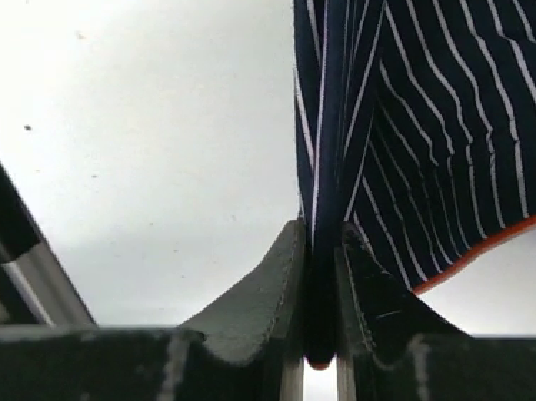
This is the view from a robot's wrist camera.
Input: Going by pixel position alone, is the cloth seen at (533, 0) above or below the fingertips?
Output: In the picture, the cloth seen at (533, 0) is above the fingertips.
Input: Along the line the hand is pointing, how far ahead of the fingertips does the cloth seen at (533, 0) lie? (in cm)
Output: Looks like 3.7 centimeters.
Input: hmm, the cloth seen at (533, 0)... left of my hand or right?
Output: Going by the photo, right.
